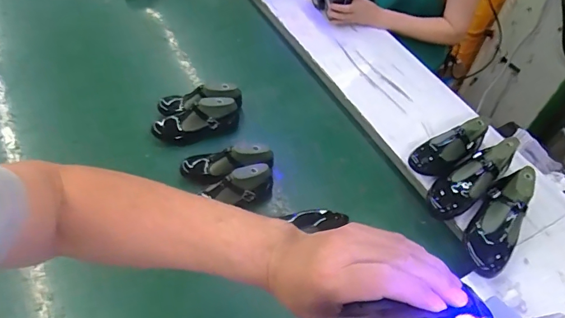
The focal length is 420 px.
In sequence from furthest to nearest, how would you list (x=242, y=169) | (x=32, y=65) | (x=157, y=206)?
(x=32, y=65)
(x=242, y=169)
(x=157, y=206)

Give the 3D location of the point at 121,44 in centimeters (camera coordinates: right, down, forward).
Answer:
(-48.5, -34.5, 126.4)

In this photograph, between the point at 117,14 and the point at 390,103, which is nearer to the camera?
the point at 390,103

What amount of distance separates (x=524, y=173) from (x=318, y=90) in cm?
48.7

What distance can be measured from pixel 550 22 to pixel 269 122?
1.14m

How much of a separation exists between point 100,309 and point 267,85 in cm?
63.7

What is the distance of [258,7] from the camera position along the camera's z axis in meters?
1.40

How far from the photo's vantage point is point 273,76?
1096mm

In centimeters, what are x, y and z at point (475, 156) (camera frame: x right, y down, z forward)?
(39.2, -0.5, 85.3)

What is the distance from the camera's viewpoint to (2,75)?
3.592 feet

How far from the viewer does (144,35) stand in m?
1.26

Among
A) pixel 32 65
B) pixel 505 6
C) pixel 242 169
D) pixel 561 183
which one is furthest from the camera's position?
pixel 505 6

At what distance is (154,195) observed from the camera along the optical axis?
1.278 ft

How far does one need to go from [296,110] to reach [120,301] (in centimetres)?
58.5

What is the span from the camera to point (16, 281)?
29.55 inches

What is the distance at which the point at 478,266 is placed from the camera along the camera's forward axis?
29.05 inches

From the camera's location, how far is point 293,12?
48.04 inches

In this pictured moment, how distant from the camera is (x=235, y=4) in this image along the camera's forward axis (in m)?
1.46

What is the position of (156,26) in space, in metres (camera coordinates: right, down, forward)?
(-0.381, -0.401, 1.266)

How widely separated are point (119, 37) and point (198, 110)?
1.767 ft

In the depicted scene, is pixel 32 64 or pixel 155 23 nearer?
pixel 32 64

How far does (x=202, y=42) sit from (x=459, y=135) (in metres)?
0.85

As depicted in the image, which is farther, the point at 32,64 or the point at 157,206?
the point at 32,64
